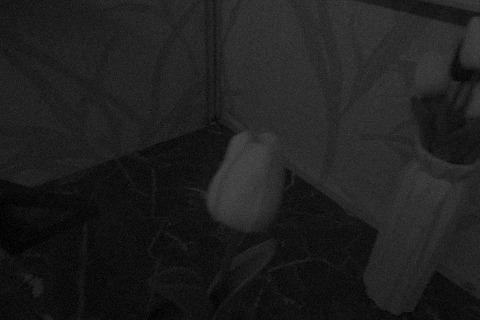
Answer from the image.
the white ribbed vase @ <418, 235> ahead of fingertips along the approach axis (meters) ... 0.219
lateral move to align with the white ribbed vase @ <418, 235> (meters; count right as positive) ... 0.169
